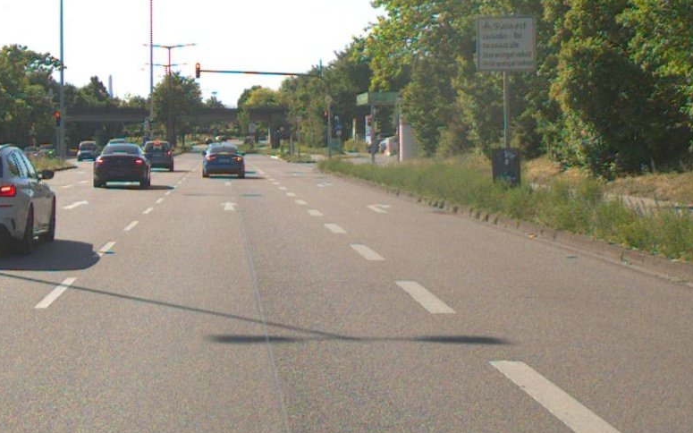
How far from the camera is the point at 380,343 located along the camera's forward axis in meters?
11.2

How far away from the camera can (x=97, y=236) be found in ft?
74.5

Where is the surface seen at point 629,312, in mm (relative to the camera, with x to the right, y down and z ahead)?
(2593, 833, 13527)

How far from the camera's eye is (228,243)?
21582 millimetres

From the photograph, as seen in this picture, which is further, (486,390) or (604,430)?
(486,390)

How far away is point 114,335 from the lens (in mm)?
11442

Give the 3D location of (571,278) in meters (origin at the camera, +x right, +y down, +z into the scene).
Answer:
(2.59, 0.68, 16.92)

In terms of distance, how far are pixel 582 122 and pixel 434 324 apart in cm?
2763

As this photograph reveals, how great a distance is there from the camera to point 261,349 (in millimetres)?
10746

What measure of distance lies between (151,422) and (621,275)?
34.2 feet

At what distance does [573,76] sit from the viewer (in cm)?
3772

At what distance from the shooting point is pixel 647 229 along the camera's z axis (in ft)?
64.8

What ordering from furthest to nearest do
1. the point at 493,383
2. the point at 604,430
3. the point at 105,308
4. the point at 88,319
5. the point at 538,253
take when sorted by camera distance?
the point at 538,253
the point at 105,308
the point at 88,319
the point at 493,383
the point at 604,430

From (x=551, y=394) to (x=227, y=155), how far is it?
55723mm

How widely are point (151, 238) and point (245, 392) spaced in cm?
1405

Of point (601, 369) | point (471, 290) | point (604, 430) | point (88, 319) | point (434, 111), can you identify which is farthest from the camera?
point (434, 111)

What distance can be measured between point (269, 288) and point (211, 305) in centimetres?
175

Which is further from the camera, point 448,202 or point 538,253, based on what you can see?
point 448,202

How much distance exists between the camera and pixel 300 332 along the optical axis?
1181 centimetres

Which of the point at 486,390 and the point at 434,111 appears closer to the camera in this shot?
the point at 486,390

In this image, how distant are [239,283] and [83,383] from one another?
21.1 ft

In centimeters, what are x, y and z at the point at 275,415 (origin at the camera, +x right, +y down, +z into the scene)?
(-40, 105, 810)

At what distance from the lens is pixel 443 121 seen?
7343 cm
